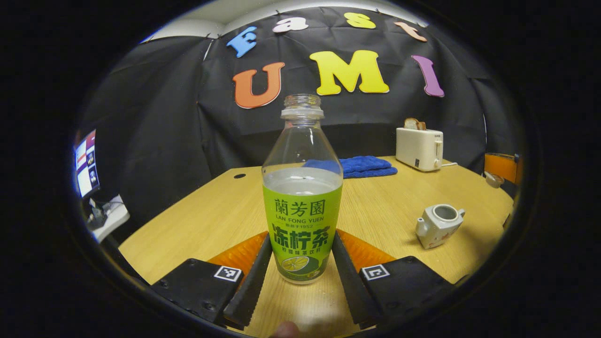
Please report the distance between the lens and the point at column 387, row 188. In inches, please.
Answer: approx. 13.2 inches
Estimate how far from the lens the point at column 352, row 176 is. In inches, please.
Answer: approx. 16.9 inches
Where along the depth axis is the table at column 399, row 201, counting from the camera? In inches, please.
Answer: approx. 10.6 inches
Looking at this photo, what's the depth of the point at column 193, row 123? In inches, please.
Answer: approx. 24.7 inches
Distance from the table at column 399, row 201 to the point at column 352, row 176? In inches, please.
Answer: approx. 7.1 inches
Say whether the point at column 428, row 149 is located less than 10 inches from the camera that shot this. Write 1 for yes and 0 for no.
Answer: 0
If you measured straight from the point at column 428, row 149 to the point at column 397, row 213 with a ruler, what would you get? In inches, please.
Answer: approx. 11.4 inches
